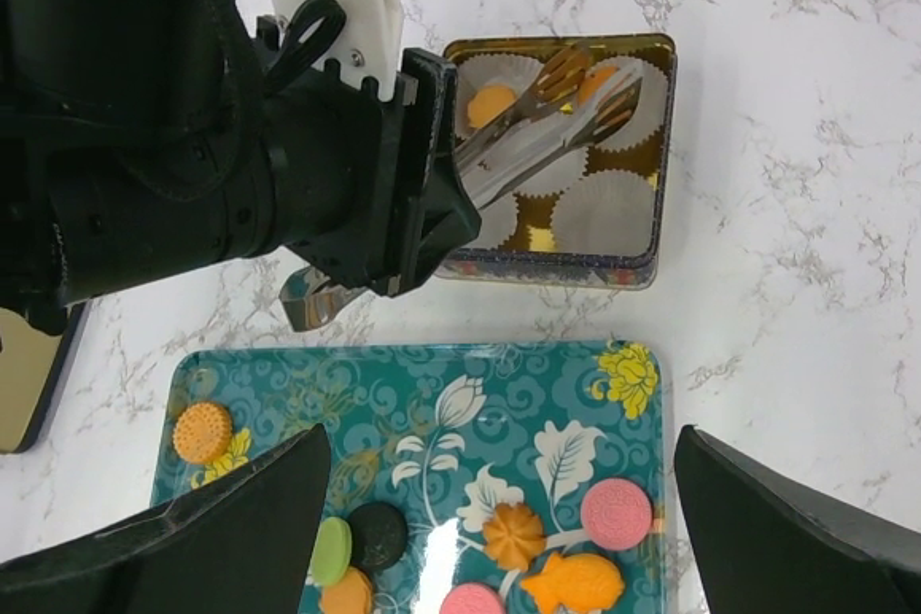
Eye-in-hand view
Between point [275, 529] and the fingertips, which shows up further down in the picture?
Point [275, 529] is further down in the picture.

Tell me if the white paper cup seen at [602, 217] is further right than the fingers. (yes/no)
yes

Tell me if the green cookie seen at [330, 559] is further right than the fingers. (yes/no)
no

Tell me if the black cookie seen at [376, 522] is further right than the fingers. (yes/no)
no

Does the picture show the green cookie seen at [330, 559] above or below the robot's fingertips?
In the picture, the green cookie seen at [330, 559] is below the robot's fingertips.

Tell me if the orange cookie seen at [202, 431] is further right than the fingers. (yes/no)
no

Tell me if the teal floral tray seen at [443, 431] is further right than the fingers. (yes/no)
no

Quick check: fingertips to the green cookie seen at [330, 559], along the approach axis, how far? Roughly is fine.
Something like 8 cm.

